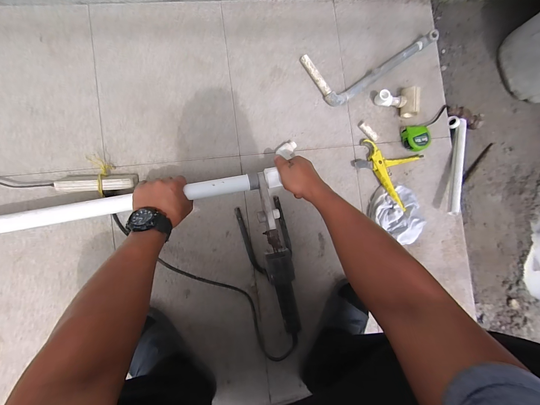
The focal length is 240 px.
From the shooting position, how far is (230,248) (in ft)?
1.93

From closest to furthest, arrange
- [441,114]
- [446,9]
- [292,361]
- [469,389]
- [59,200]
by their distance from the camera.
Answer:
[469,389] < [59,200] < [292,361] < [441,114] < [446,9]

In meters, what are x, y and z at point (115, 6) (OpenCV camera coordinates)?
(-0.371, -0.471, 0.587)

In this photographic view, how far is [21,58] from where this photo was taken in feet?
1.80

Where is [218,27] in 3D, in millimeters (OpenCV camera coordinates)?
(-131, -441, 614)

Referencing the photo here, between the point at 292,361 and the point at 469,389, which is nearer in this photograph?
the point at 469,389

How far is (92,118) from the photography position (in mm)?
559

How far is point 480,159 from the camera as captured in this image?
0.78m

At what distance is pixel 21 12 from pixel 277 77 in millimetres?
589

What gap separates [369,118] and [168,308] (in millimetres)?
706

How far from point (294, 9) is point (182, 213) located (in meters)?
0.62

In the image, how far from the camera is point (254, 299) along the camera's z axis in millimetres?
594

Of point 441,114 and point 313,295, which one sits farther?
point 441,114

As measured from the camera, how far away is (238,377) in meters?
0.59

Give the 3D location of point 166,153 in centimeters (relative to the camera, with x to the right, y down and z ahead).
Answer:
(-24.5, -11.6, 57.5)

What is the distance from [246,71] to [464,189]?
738mm

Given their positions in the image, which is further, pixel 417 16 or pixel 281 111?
pixel 417 16

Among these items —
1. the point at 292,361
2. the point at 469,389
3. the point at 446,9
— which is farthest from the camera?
the point at 446,9

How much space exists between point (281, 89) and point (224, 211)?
0.35 metres

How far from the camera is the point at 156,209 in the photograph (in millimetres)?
431

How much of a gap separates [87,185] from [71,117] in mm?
182

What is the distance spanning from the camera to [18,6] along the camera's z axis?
544mm

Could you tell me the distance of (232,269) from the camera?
59.0cm
